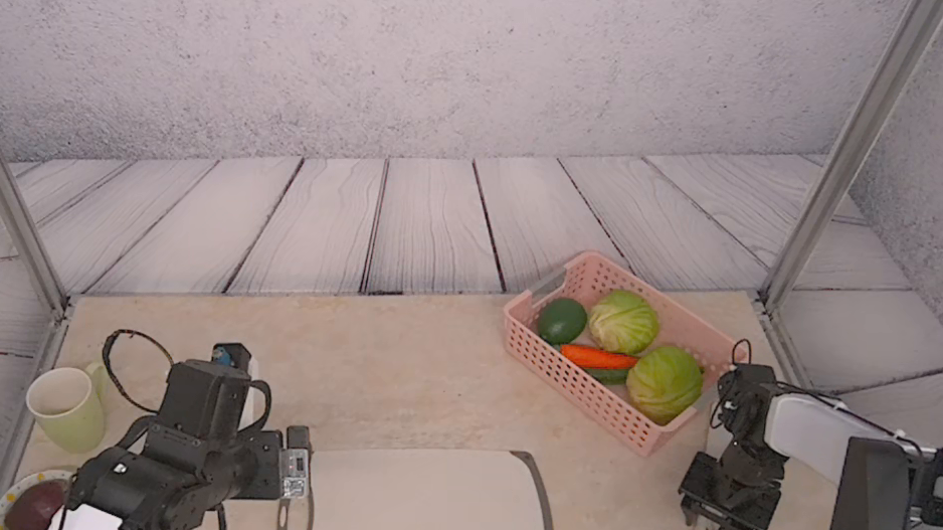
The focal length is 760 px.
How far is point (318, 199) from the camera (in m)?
1.13
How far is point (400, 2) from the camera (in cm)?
92.0
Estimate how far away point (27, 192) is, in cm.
111.6
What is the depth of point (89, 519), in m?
0.52
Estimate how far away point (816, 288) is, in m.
1.17
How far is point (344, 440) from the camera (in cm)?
107.0
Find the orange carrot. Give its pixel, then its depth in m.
(590, 358), 1.123 m
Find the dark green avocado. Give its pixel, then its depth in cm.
(561, 321), 115.0 cm
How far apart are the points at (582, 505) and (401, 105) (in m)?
0.58
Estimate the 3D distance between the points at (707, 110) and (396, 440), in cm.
61.6
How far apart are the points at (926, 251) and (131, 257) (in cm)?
111.0
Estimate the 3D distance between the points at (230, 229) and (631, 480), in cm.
69.2
